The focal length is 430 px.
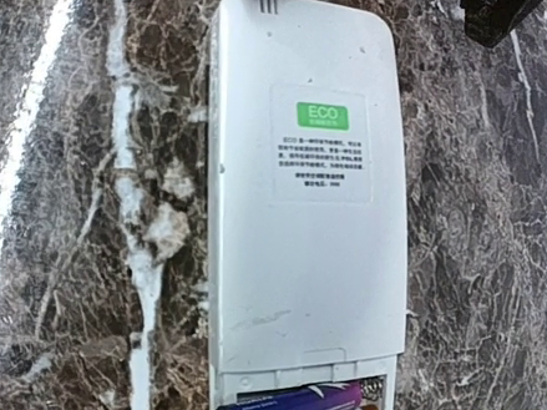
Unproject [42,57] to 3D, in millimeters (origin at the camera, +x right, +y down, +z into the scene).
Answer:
(-64, -43, 104)

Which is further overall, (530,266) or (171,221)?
(530,266)

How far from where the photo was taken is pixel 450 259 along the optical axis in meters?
0.142

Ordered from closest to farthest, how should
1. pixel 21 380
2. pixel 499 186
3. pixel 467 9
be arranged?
1. pixel 21 380
2. pixel 467 9
3. pixel 499 186

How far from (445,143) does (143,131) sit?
0.340ft

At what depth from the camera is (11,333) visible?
95 millimetres

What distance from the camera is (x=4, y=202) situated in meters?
0.098

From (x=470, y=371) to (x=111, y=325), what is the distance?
0.421ft

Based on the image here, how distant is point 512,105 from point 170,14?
5.61 inches

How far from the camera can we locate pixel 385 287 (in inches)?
4.45

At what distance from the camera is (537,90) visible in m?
0.172

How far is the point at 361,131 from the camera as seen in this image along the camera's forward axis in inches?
4.49

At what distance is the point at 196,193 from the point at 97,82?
1.66 inches

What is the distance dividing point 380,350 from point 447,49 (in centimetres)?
11.7

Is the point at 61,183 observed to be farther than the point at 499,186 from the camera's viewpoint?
No

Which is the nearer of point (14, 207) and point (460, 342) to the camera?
point (14, 207)

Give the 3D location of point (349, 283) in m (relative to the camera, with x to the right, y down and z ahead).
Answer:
(0.020, 0.020, 0.109)

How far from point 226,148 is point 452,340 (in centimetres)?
10.6

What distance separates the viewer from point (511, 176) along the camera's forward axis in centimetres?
15.8

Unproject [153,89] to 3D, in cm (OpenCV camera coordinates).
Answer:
(-3.3, -3.3, 11.4)

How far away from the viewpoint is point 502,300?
0.150 m

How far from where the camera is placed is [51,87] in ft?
0.343

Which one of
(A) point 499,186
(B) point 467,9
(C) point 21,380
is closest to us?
(C) point 21,380
